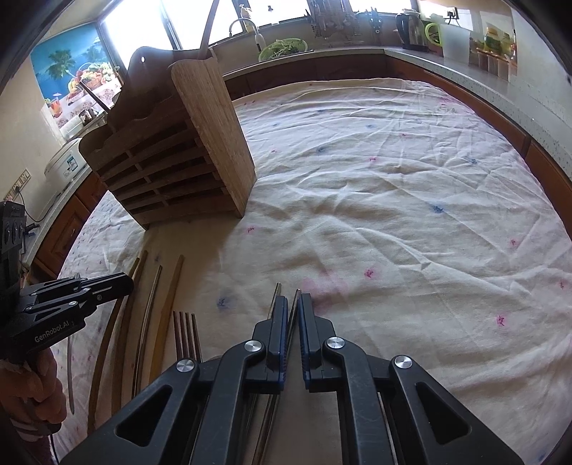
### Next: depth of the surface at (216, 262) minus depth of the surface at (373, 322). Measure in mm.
54

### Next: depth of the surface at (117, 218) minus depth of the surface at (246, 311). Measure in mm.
137

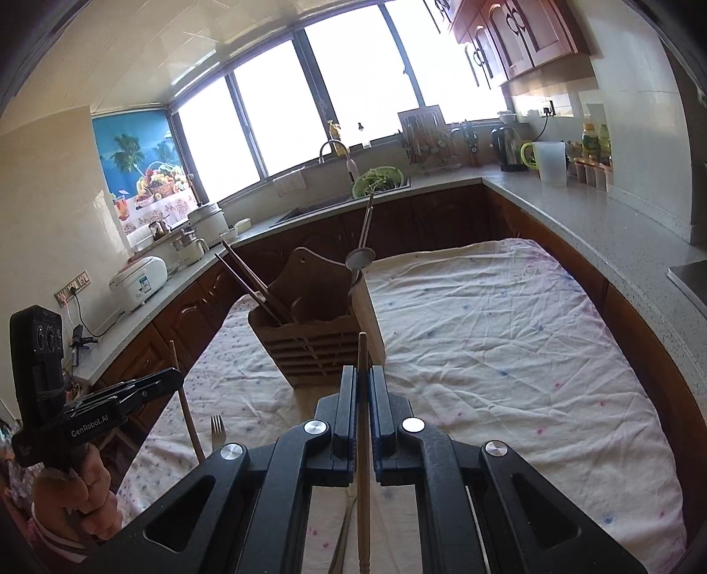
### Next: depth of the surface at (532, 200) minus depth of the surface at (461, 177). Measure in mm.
-523

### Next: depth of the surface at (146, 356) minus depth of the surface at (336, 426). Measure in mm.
788

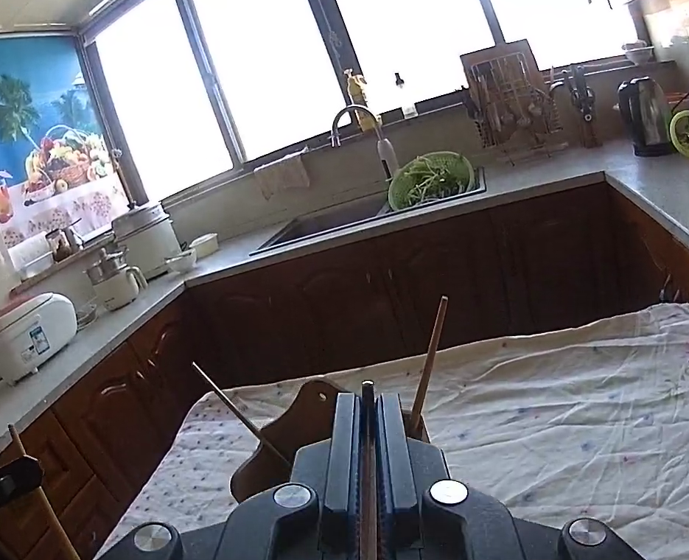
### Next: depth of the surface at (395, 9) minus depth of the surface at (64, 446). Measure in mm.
719

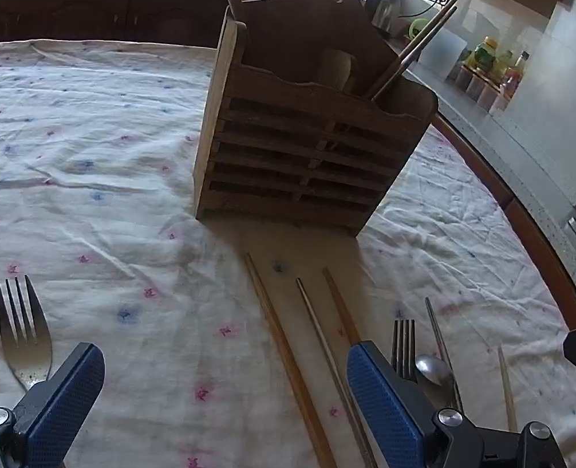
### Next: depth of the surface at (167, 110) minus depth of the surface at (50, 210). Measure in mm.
138

